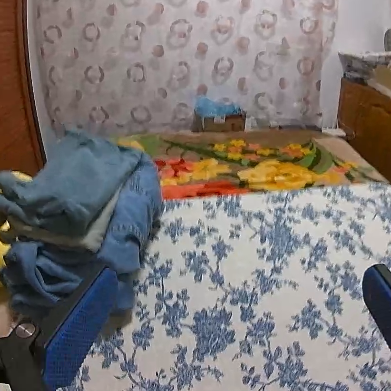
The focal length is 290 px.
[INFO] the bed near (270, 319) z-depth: 11.6 in.
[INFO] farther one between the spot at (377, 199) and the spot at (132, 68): The spot at (132, 68).
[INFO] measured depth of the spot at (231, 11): 68.4 in.
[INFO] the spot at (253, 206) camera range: 19.0 in.
